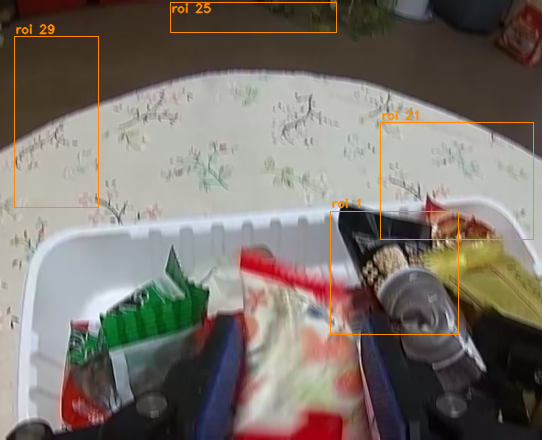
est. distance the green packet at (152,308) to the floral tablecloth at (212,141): 18.1 cm.
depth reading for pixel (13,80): 119.8 cm.
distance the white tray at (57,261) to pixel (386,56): 154.2 cm.
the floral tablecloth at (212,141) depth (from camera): 28.8 cm.
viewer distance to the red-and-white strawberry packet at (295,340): 11.7 cm.
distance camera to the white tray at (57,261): 18.8 cm.
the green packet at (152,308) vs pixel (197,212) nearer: The green packet at (152,308).
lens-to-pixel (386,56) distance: 147.2 cm.
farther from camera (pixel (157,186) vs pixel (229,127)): Pixel (229,127).
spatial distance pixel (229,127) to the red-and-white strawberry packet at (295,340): 21.3 cm.
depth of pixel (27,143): 27.5 cm.
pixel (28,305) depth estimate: 16.4 cm.
